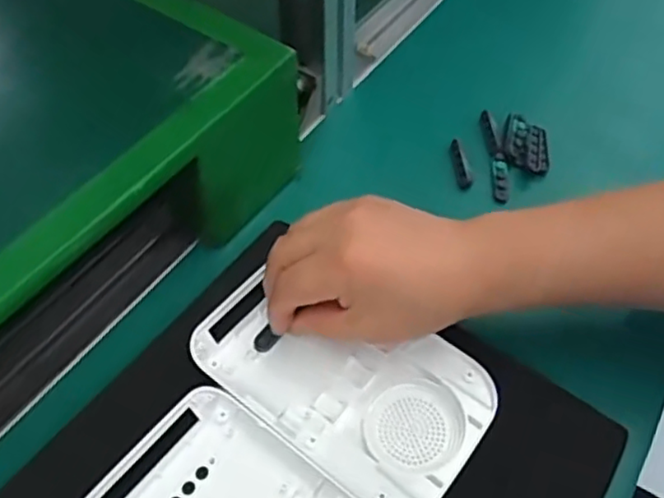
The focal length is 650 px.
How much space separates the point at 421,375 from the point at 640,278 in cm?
12.8

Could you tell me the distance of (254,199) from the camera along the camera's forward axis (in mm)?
439

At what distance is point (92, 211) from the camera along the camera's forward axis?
13.22 inches

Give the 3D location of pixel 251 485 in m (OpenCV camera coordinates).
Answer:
(-0.040, 0.119, 0.345)

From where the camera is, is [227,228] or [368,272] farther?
[227,228]

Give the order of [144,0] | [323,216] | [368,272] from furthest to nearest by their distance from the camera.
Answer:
[144,0]
[323,216]
[368,272]

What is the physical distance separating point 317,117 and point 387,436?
0.258 meters

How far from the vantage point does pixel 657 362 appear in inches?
15.10

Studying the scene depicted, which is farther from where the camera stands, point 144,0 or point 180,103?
point 144,0

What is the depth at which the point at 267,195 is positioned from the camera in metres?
0.449

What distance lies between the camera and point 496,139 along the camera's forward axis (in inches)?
18.77

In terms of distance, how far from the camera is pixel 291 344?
0.382m

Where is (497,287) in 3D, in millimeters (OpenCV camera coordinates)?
(86, 20, 333)

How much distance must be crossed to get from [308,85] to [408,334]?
0.222 m

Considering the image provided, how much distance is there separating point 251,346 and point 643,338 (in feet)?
0.773

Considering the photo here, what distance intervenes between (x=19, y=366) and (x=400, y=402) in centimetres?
22.6

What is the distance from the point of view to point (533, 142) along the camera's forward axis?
472 millimetres

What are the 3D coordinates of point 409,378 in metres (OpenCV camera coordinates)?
(0.044, 0.072, 0.365)

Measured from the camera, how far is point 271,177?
1.450 ft

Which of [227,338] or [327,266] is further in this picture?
[227,338]

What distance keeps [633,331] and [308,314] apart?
0.202m

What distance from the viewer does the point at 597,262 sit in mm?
323

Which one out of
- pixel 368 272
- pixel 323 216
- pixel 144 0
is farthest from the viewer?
pixel 144 0
